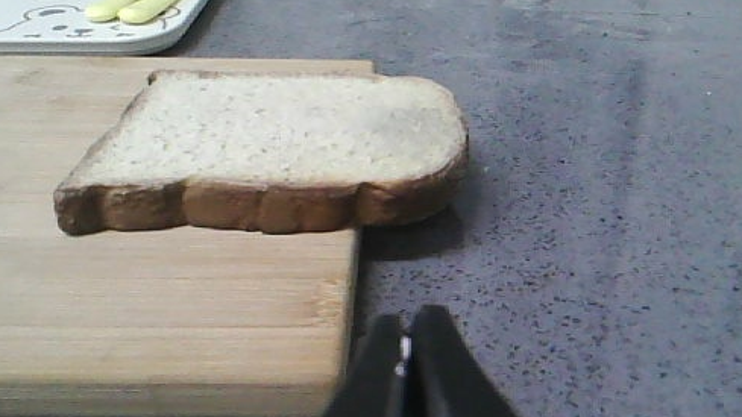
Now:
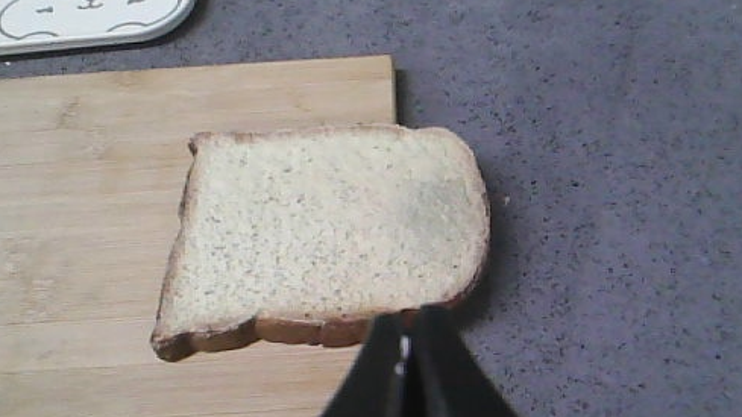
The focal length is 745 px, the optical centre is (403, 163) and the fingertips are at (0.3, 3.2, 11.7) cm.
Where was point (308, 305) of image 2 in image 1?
[251, 175]
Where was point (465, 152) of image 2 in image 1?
[443, 93]
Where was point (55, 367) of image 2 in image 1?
out of view
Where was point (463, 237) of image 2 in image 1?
[436, 142]
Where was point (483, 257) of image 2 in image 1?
[457, 155]
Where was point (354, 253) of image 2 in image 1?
[311, 146]
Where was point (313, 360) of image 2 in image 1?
[245, 242]
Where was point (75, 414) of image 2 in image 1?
out of view
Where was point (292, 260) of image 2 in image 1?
[239, 147]
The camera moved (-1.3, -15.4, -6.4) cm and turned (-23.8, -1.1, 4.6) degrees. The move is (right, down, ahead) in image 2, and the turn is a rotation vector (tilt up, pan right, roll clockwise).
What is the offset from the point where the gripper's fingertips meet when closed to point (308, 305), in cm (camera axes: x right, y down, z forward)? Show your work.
Same point in image 1: (251, 175)
Lens distortion: small
With the camera's turn undone = (251, 175) rotated by (23.8, 1.1, -4.6) degrees = (243, -137)
Disparity in y = -137 − 305 = -442 px
Pixels from centre = -137 − 163 = -300 px
Depth = (focal length × move down − pixels from centre × move ahead) ÷ disparity = (745 × (-15.4) − (-300) × (-6.4)) ÷ (-442) = (-11473 − 1920) ÷ (-442) = -13393 ÷ (-442) = 30.3 cm
Right of the camera = (x − centre x) × depth ÷ focal length = (308 − 403) × 30.3 ÷ 745 = -3.9 cm
Down from the camera = (y − centre y) × depth ÷ focal length = (305 − 163) × 30.3 ÷ 745 = 5.8 cm
Offset = (right, down, depth) − fingertips = (-3.9, 5.8, 30.3) − (0.3, 3.2, 11.7) = (-4.2, 2.6, 18.6) cm
If I closed now, would that point be between the fingertips? no
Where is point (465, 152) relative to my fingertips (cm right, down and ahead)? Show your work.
Same point in image 1: (443, 93)
Lens distortion: small
With the camera's turn undone = (443, 93) rotated by (23.8, 1.1, -4.6) degrees = (444, -257)
Disparity in y = -257 − 152 = -409 px
Pixels from centre = -257 − 163 = -420 px
Depth = (focal length × move down − pixels from centre × move ahead) ÷ disparity = (745 × (-15.4) − (-420) × (-6.4)) ÷ (-409) = (-11473 − 2688) ÷ (-409) = -14161 ÷ (-409) = 34.6 cm
Right of the camera = (x − centre x) × depth ÷ focal length = (465 − 403) × 34.6 ÷ 745 = 2.9 cm
Down from the camera = (y − centre y) × depth ÷ focal length = (152 − 163) × 34.6 ÷ 745 = -0.5 cm
Offset = (right, down, depth) − fingertips = (2.9, -0.5, 34.6) − (0.3, 3.2, 11.7) = (2.6, -3.7, 22.9) cm
If I closed now, would that point be between the fingertips? no
